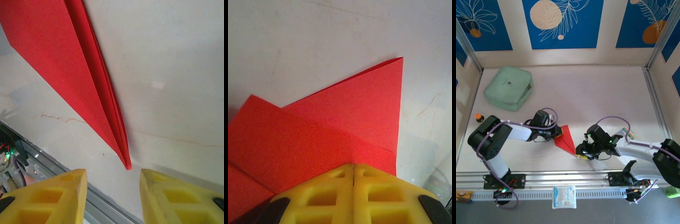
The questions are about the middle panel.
The paper plane at (319, 124) left of the gripper?
=> Yes
In the robot's wrist image, does the tool tip move up or down to aim at the paper plane at (319, 124)? Tell me briefly.
=> In the picture, up.
